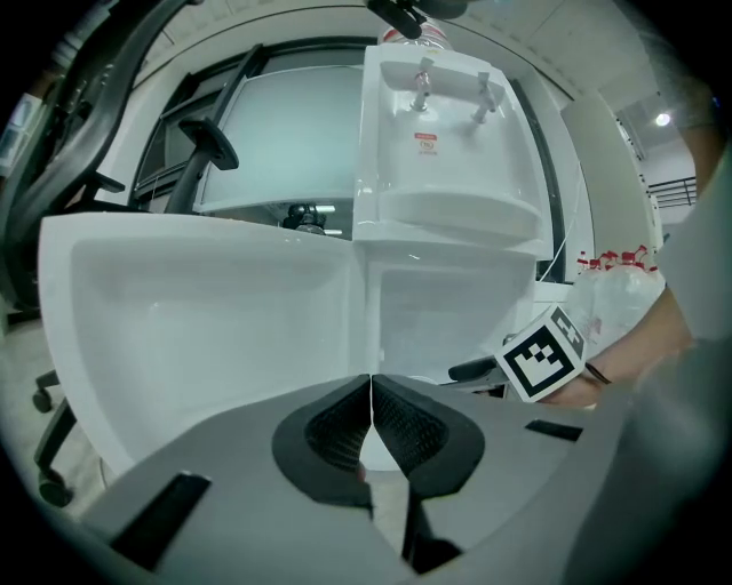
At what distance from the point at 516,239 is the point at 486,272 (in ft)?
0.22

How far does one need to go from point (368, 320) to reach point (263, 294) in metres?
0.14

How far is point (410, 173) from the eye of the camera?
20.1cm

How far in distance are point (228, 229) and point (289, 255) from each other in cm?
5.7

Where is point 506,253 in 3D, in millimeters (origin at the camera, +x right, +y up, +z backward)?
(174, 50, -180)

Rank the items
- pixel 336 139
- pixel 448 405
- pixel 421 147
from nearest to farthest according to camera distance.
pixel 448 405 → pixel 421 147 → pixel 336 139

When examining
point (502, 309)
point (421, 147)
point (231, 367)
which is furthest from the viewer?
point (502, 309)

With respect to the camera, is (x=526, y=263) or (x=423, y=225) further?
(x=526, y=263)

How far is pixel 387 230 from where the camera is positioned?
182 millimetres

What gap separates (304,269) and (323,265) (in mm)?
20

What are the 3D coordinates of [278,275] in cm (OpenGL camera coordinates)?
(-8.7, 1.6, -15.8)

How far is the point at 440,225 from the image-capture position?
0.17 m

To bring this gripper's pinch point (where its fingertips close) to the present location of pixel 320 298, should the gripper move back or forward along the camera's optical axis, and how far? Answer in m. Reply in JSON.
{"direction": "forward", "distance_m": 0.089}

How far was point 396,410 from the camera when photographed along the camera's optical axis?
0.253 feet

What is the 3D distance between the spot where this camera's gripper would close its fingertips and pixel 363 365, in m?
0.13

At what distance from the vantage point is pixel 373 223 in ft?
0.60

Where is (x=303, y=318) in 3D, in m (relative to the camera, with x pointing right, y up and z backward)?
(-0.073, -0.029, -0.189)

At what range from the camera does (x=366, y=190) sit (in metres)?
0.18

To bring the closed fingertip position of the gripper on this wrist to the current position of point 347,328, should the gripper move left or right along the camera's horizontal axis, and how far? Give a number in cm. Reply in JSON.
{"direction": "left", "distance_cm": 3.2}

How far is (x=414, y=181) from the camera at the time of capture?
0.20 meters

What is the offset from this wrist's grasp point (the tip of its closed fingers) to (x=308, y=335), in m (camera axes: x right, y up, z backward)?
(-0.078, 0.003, -0.085)

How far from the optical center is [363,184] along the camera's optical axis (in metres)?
0.18

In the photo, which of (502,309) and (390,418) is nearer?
(390,418)

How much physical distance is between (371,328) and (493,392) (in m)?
0.17

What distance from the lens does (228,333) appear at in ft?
0.42

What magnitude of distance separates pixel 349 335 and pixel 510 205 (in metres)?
0.24

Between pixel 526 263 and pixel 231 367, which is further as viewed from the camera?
pixel 526 263
